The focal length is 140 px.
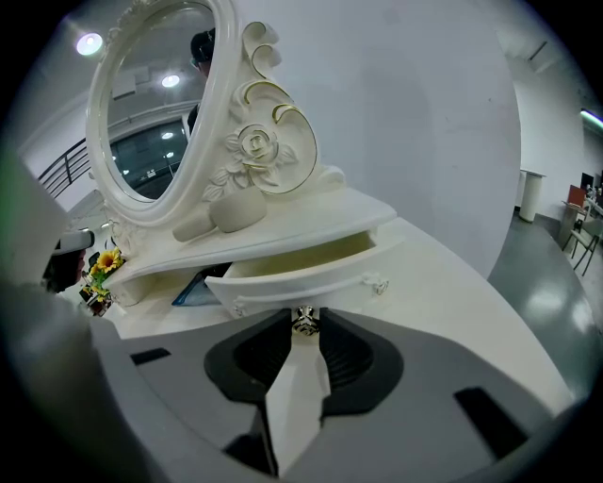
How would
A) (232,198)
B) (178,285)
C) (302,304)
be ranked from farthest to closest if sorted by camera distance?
(178,285) → (232,198) → (302,304)

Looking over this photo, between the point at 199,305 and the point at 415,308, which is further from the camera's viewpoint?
the point at 199,305

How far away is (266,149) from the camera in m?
0.174

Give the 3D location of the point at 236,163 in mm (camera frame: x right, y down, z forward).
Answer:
(-107, -120, 199)

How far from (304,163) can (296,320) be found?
0.203 metres

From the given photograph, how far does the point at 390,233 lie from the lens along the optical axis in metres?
0.234

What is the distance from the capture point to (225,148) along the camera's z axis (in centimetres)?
18.7

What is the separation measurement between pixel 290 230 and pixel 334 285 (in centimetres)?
6.0

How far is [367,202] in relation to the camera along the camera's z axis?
145 millimetres

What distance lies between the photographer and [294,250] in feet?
0.375

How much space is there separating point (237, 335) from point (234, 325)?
1.0cm

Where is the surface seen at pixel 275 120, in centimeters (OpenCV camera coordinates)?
(-4.2, -17.5, 17.2)

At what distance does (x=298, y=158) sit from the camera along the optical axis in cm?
19.8

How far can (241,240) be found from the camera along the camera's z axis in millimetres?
137

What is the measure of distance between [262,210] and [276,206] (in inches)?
1.87

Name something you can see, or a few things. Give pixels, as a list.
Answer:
- mirror [152,103]

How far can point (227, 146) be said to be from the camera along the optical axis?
7.31 inches

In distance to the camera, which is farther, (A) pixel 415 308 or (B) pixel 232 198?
(B) pixel 232 198
